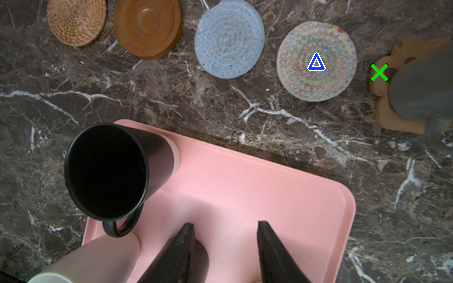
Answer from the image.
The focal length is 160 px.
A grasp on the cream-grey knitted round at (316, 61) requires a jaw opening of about 10.7 cm.
